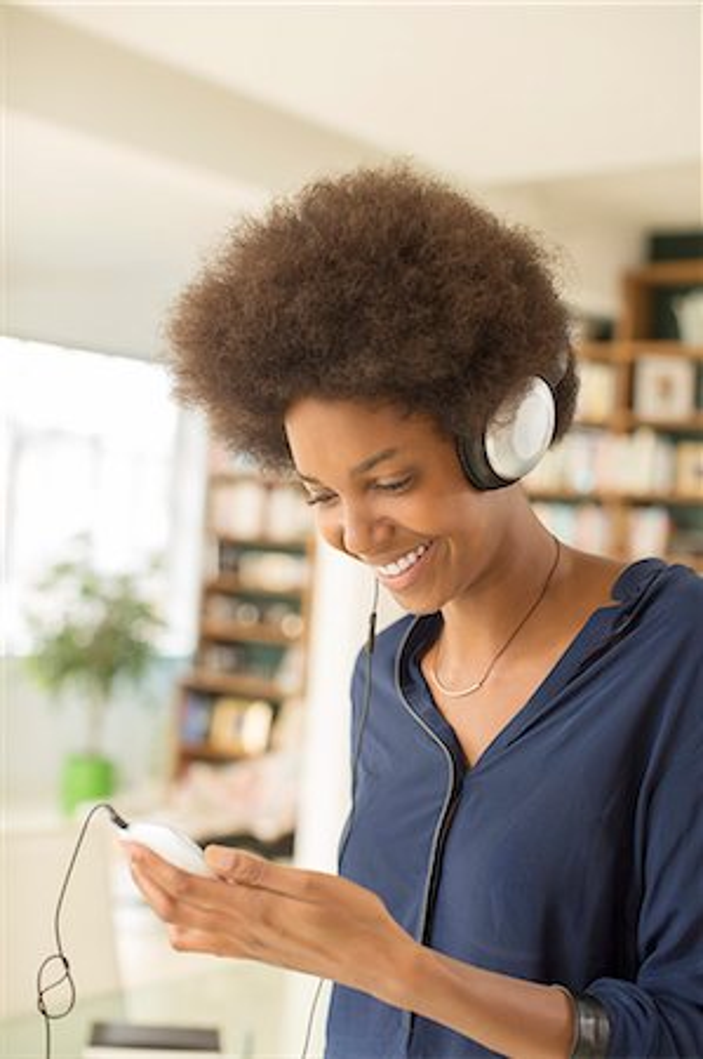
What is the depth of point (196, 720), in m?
8.438
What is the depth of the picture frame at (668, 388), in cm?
709.8
